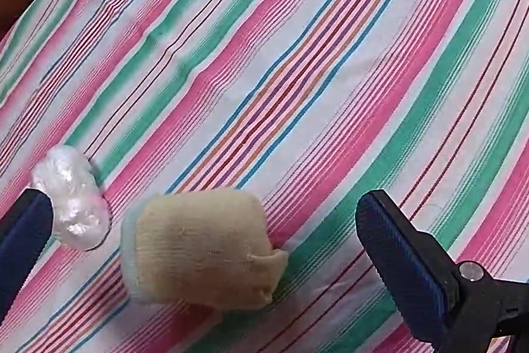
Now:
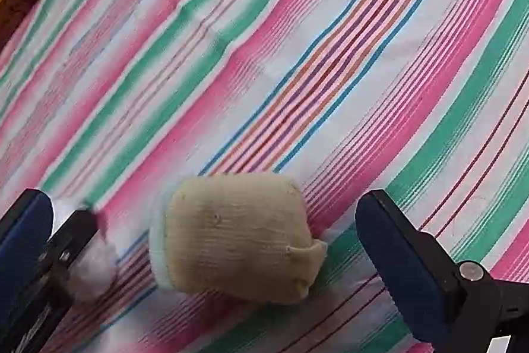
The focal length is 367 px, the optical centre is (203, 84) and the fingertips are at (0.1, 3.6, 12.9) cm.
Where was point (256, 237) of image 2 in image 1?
[221, 248]
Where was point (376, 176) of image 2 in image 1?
[333, 189]
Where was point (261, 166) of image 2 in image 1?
[224, 183]
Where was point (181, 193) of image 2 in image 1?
[150, 210]
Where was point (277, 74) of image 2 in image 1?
[237, 97]
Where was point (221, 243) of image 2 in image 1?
[189, 255]
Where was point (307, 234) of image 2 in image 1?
[267, 245]
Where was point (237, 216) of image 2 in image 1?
[202, 230]
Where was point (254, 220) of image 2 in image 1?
[218, 233]
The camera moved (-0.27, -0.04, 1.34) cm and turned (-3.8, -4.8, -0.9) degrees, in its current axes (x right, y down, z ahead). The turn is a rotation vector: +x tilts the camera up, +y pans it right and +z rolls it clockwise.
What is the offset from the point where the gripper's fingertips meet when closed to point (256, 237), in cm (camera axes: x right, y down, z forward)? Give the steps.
Match in image 1: (221, 248)
Lens distortion: too large to triangulate
Depth by eye ≈ 12.5 cm
Right of the camera ≈ 2.0 cm
Down from the camera ≈ 5.6 cm
From the fingertips = (right, down, depth) - fingertips = (2.0, 5.6, 12.5) - (0.1, 3.6, 12.9) = (1.9, 2.0, -0.4) cm
If I closed now, would that point be between the fingertips? maybe
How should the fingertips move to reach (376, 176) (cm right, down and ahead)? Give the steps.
Match in image 1: (333, 189)
Lens distortion: too large to triangulate
Depth by eye ≈ 14.9 cm
Right of the camera ≈ 7.9 cm
Down from the camera ≈ 4.2 cm
From the fingertips = (right, down, depth) - fingertips = (7.9, 4.2, 14.9) - (0.1, 3.6, 12.9) = (7.8, 0.6, 2.0) cm
If I closed now, would that point be between the fingertips? no
